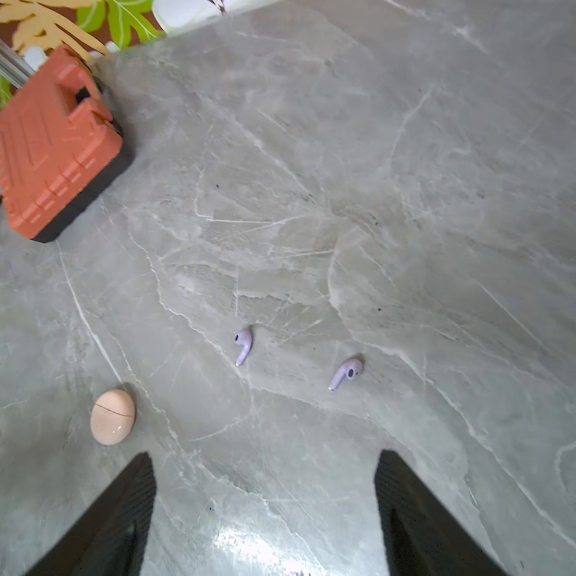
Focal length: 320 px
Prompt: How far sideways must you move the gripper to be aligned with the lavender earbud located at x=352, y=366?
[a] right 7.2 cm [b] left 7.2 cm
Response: a

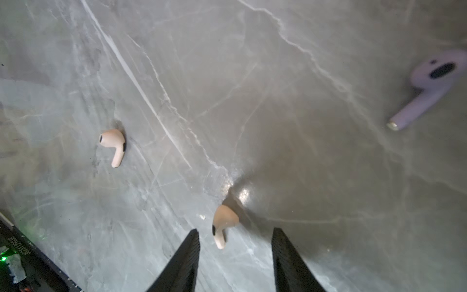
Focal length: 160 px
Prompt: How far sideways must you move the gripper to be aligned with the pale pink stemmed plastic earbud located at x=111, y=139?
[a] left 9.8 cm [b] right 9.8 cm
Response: a

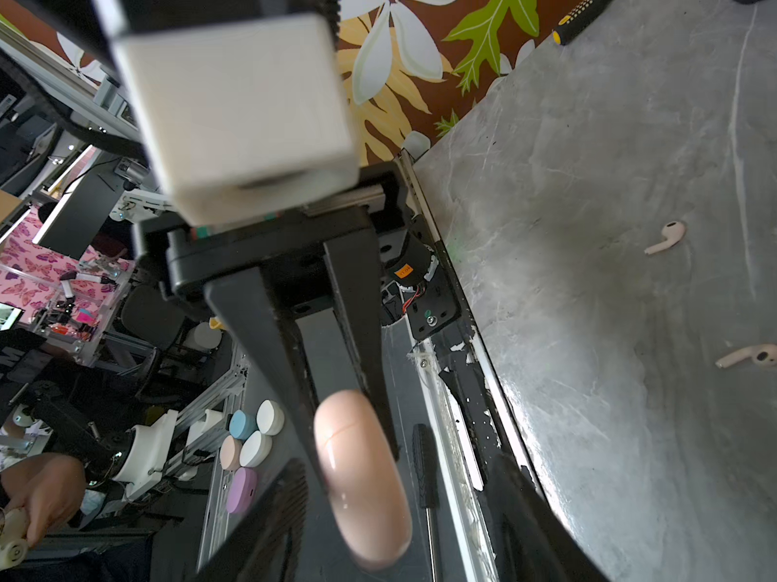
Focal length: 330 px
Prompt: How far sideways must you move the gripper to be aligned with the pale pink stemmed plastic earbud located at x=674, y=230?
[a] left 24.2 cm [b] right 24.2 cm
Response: b

